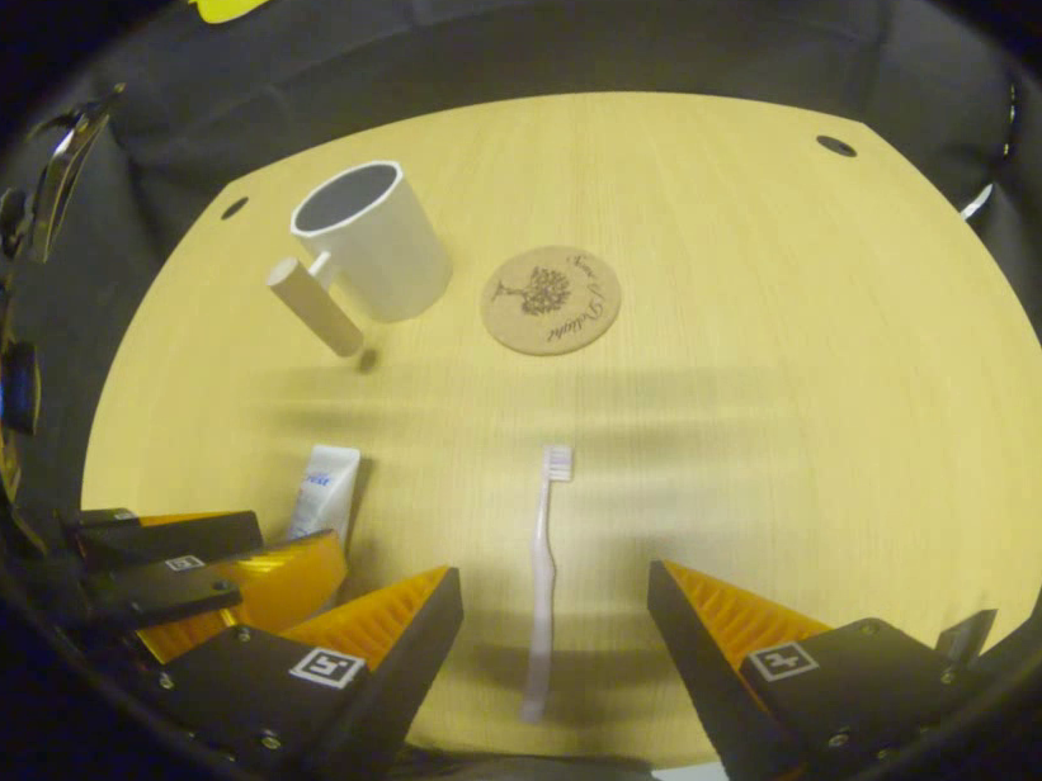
For the round cork coaster, the width is 0.09 metres.
Comparing the wooden handle at [292, 283] and the round cork coaster, the more distant object is the round cork coaster.
Along the camera's viewing axis, the cup is 0.19 metres out.
